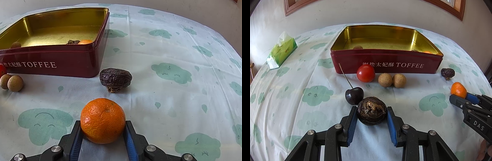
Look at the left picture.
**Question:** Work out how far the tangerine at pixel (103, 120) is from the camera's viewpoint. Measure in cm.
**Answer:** 10.0 cm

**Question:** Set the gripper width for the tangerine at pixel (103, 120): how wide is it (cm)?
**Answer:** 3.9 cm

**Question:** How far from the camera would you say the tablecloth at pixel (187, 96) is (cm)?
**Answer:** 15.0 cm

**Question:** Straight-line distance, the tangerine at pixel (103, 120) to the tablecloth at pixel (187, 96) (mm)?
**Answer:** 128 mm

